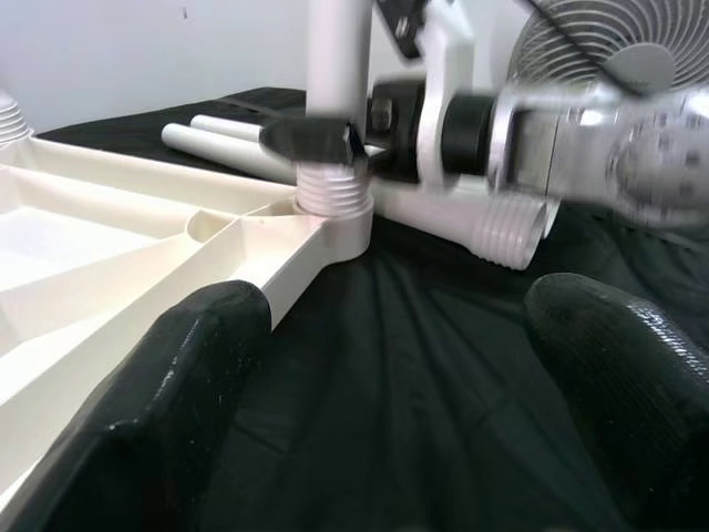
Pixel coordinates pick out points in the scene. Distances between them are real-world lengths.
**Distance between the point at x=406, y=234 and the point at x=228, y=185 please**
13.4 cm

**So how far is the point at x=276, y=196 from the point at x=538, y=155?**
16.3 cm

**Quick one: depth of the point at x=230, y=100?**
62.6 cm

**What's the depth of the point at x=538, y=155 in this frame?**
21.5 cm

